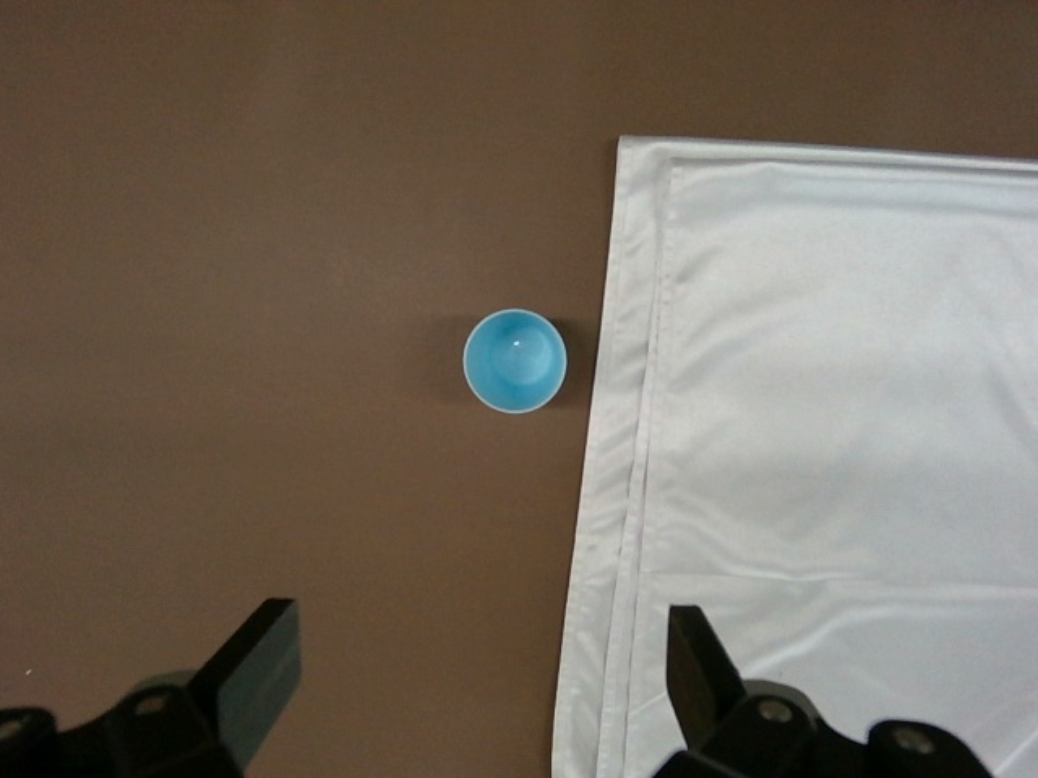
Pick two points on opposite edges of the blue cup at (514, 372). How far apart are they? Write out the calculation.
True span ≈ 8.3 cm
Endpoints: (514, 310), (514, 412)
Span in the image = 412 - 310 = 102 px
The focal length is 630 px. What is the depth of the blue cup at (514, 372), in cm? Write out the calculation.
Distance from the camera = focal length · true span / span in the image = 630 · 8.3 / 102 = 51.3 cm
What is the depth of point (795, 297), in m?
0.523
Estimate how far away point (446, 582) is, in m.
0.574
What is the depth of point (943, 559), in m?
0.542
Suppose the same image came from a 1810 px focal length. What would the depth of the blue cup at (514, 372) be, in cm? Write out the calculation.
Distance from the camera = focal length · true span / span in the image = 1810 · 8.3 / 102 = 147.3 cm
